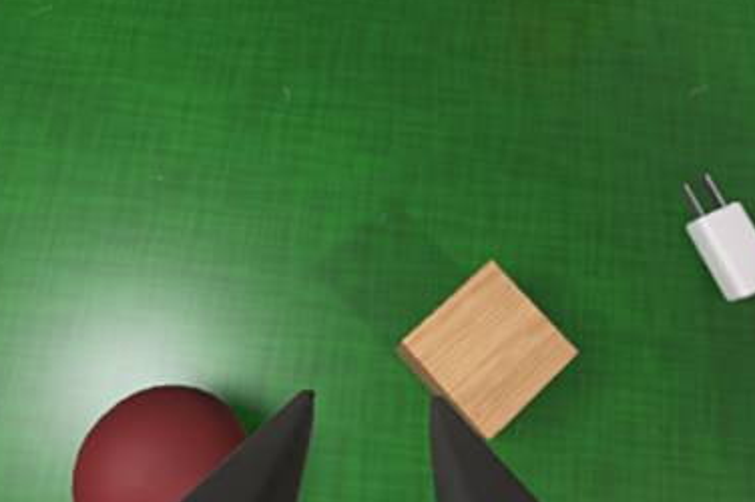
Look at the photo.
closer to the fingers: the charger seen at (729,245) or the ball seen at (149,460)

The ball

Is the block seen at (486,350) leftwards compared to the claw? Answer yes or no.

No

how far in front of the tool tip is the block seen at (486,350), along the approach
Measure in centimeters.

Approximately 10.8 cm

